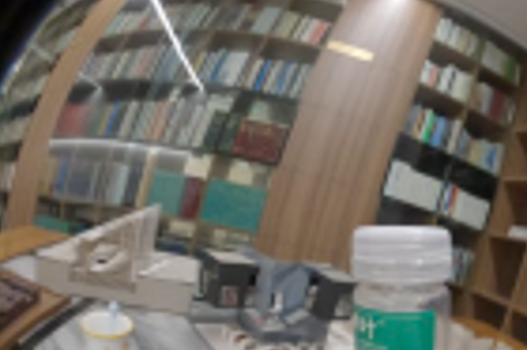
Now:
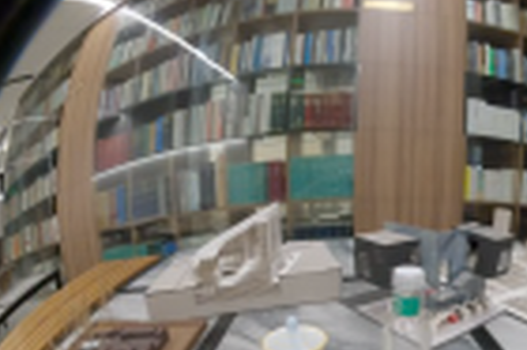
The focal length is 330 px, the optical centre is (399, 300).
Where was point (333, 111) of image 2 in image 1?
[262, 142]
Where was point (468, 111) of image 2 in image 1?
[390, 172]
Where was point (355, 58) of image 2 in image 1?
[300, 96]
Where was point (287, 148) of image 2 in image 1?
[211, 169]
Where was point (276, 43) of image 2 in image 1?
[238, 61]
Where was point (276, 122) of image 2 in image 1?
[210, 139]
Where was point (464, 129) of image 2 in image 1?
[381, 190]
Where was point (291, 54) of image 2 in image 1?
[246, 76]
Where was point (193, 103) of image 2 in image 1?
[148, 98]
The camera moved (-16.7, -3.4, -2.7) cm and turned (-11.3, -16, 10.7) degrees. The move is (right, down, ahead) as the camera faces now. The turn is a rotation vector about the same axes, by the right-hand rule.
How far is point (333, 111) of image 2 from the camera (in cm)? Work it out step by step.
In image 1: (262, 142)
Lens distortion: too large to triangulate
Depth by eye: about 189.2 cm
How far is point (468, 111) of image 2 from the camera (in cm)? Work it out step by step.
In image 1: (390, 172)
Lens distortion: too large to triangulate
Depth by eye: about 201.4 cm
